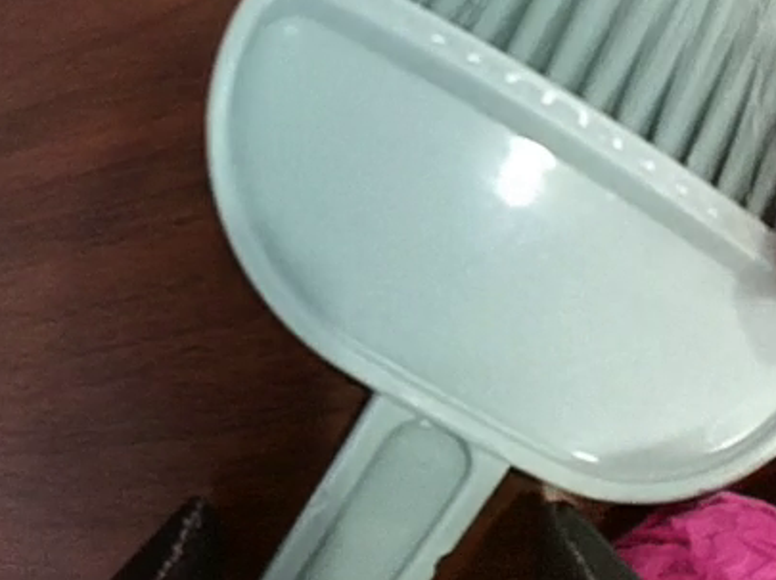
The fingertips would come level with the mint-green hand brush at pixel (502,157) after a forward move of 27 millimeters.
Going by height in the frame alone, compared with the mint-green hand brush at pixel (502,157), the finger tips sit lower.
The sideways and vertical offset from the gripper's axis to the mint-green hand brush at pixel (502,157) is 18 millimeters to the right and 53 millimeters up.
